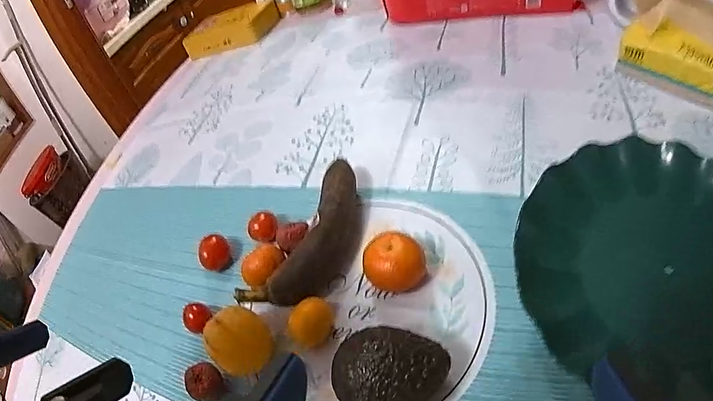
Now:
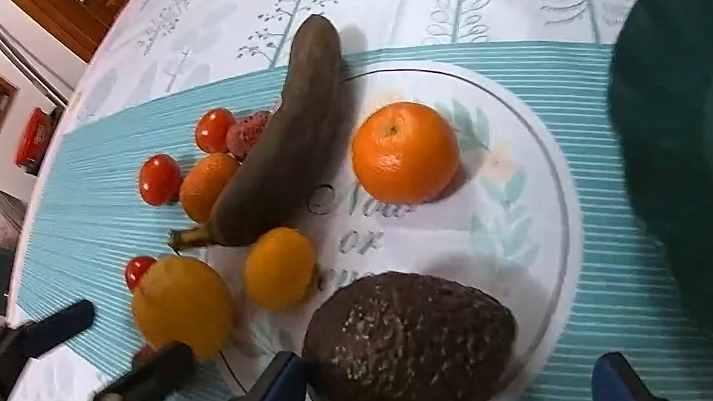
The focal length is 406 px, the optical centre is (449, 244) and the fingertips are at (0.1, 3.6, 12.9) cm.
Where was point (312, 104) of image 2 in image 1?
[337, 222]
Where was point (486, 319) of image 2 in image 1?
[432, 351]
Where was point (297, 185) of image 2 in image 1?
[324, 273]
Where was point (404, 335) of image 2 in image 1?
[393, 355]
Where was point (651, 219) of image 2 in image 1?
[530, 305]
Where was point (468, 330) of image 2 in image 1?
[422, 354]
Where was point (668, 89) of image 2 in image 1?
[559, 226]
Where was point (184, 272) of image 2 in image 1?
[248, 316]
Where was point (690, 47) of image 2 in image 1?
[581, 197]
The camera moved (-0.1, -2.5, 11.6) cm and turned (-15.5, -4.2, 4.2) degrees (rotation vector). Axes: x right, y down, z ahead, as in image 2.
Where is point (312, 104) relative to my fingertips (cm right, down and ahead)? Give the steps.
Same point in image 1: (337, 222)
Lens distortion: too large to triangulate
Depth by eye ≈ 17.9 cm
Right of the camera ≈ -6.6 cm
Down from the camera ≈ -6.8 cm
Offset = (right, down, depth) - fingertips = (-6.6, -6.8, 17.9) - (0.1, 3.6, 12.9) = (-6.7, -10.4, 5.0) cm
Between the fingers? no
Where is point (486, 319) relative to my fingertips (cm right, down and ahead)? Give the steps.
Same point in image 1: (432, 351)
Lens distortion: small
With the camera's turn undone = (432, 351) rotated by (15.5, 4.2, -4.2) degrees = (466, 239)
Disparity in y = 239 - 319 = -80 px
Pixels from centre = 239 - 244 = -5 px
Depth = (focal length * move down - pixels from centre * move ahead) / disparity = (406 * (-2.5) - (-5) * 11.6) / (-80) = (-1015 - (-58)) / (-80) = -957 / (-80) = 12.0 cm
Right of the camera = (x - centre x) * depth / focal length = (486 - 449) * 12.0 / 406 = 1.1 cm
Down from the camera = (y - centre y) * depth / focal length = (319 - 244) * 12.0 / 406 = 2.2 cm
Offset = (right, down, depth) - fingertips = (1.1, 2.2, 12.0) - (0.1, 3.6, 12.9) = (1.0, -1.4, -0.9) cm
Between the fingers? maybe
